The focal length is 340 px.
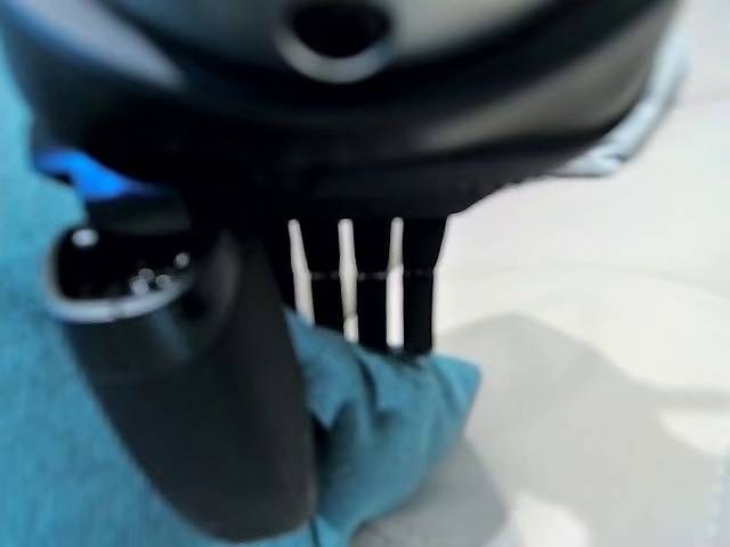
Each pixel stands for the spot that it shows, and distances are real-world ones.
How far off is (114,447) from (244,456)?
0.196 ft

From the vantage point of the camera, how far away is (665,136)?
0.258 m

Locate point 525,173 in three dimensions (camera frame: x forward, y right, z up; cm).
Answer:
(6.0, 2.8, 2.0)

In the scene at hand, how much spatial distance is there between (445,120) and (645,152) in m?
0.299

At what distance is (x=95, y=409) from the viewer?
0.097 m

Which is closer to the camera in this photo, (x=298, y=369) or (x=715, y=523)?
(x=298, y=369)

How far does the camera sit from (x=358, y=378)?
93mm

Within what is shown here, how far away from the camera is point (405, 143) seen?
0.050 metres

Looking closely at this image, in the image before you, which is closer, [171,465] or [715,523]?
[171,465]

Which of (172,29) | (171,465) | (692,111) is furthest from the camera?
(692,111)

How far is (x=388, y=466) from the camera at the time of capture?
0.102 m

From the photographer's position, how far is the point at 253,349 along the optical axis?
57mm

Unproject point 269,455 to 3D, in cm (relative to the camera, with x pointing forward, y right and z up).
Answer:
(6.5, -1.8, -3.2)

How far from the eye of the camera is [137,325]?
0.047 m

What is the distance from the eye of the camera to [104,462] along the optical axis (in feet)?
0.308

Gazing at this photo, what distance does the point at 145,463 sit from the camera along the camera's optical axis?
6.0 cm

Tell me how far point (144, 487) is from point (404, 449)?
74 mm

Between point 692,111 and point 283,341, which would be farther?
point 692,111

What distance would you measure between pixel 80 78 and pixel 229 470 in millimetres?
63

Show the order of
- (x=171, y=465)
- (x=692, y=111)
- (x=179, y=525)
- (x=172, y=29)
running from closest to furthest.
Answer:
(x=172, y=29)
(x=171, y=465)
(x=179, y=525)
(x=692, y=111)

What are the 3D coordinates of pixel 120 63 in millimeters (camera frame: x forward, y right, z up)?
(39, -28, 25)

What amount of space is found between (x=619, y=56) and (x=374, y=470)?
105 mm

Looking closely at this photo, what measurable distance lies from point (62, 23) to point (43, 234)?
0.091m
